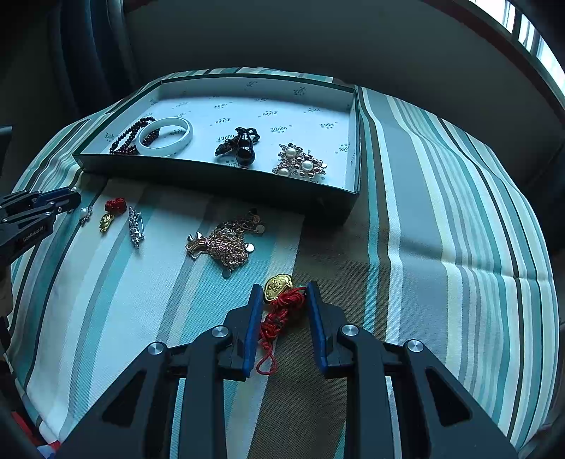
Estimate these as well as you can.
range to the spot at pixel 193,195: 16.9 cm
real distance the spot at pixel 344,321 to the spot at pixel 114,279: 16.3 cm
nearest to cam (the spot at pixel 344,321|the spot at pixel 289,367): the spot at pixel 344,321
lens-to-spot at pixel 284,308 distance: 12.1 cm
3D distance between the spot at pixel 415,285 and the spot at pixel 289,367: 10.5 cm
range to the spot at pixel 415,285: 13.6 cm
